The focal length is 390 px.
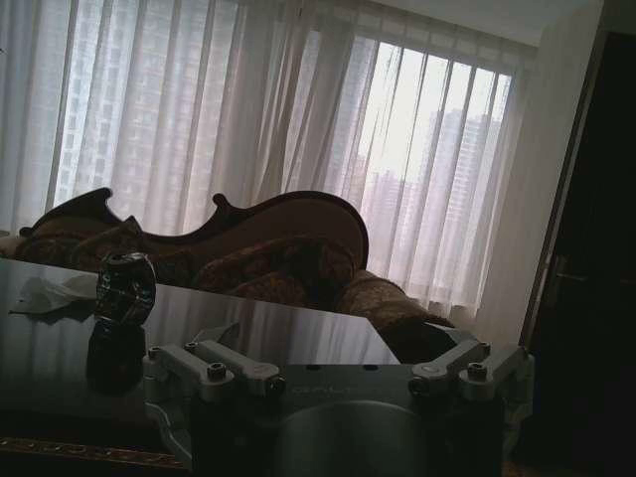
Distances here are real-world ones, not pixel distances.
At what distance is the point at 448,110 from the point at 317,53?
38.04 inches

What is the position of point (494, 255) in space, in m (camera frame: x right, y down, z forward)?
(1.053, 0.087, 2.258)

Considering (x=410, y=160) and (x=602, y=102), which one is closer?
(x=602, y=102)

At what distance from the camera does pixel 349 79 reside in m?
2.57

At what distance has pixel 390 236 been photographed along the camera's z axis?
269.5cm

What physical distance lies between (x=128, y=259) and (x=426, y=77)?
8.477 ft

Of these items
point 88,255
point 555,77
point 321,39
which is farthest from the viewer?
point 321,39

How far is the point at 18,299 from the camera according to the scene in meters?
0.53

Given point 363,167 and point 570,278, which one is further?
point 363,167

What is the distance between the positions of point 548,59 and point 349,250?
1.52 m

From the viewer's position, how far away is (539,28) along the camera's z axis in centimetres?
220.6

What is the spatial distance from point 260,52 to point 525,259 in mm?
1981

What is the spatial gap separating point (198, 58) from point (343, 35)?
0.95m

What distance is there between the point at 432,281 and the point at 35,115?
9.092 feet

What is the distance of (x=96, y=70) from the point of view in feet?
7.72

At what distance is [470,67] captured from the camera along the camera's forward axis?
262.8cm

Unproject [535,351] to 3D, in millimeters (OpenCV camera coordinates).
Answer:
(1034, 517, 1801)

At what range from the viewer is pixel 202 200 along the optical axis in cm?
251.6

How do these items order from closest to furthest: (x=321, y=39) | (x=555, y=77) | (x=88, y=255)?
(x=88, y=255) < (x=555, y=77) < (x=321, y=39)

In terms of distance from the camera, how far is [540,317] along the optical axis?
1790 mm

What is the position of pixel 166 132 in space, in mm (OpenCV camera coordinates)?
(-934, -687, 2447)

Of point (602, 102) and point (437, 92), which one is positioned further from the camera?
point (437, 92)

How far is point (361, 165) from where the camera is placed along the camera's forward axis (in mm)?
2627
